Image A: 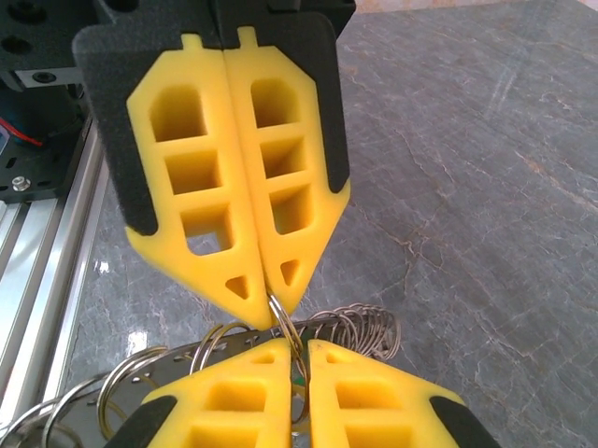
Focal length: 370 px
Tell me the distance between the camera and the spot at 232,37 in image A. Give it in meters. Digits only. 0.074
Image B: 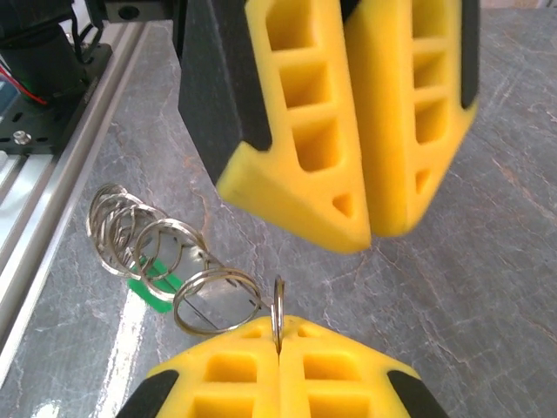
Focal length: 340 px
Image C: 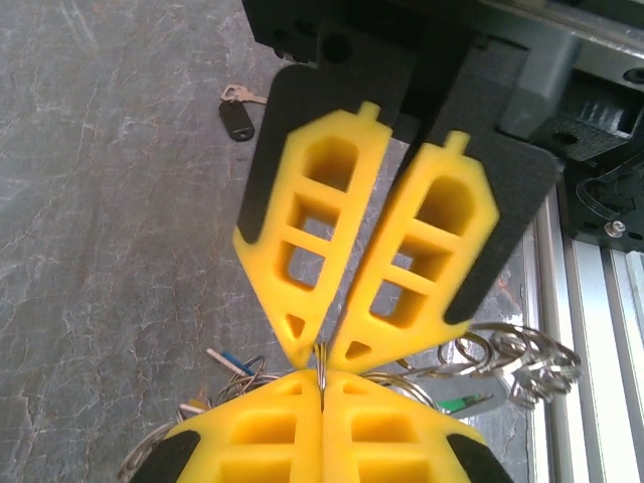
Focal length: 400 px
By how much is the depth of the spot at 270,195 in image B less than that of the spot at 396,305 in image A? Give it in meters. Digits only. 0.179
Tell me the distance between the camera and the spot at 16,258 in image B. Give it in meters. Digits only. 0.256
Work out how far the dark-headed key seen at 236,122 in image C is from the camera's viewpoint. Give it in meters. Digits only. 0.338
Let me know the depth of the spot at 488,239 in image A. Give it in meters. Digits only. 0.286
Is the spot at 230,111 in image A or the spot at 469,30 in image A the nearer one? spot at 230,111 in image A
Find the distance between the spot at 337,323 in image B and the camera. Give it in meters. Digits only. 0.229
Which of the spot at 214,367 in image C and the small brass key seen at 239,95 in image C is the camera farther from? small brass key seen at 239,95 in image C
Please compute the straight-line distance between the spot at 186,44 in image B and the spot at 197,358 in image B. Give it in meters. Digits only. 0.067
